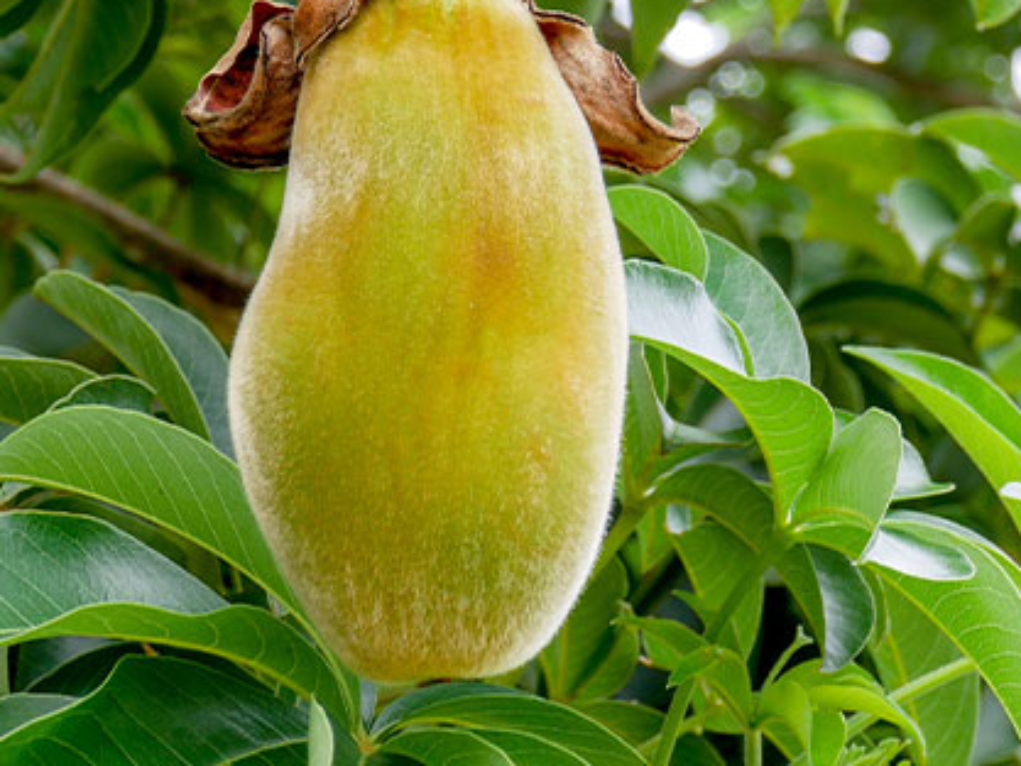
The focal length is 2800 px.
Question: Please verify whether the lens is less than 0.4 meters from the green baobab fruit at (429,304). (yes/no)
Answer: No

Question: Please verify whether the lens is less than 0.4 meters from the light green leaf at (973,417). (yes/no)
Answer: No

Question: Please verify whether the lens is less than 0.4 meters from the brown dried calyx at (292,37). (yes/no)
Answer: No

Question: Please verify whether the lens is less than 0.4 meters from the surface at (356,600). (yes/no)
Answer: No

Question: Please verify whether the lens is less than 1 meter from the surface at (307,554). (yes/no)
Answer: Yes

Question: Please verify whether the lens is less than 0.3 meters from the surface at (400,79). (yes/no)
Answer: No

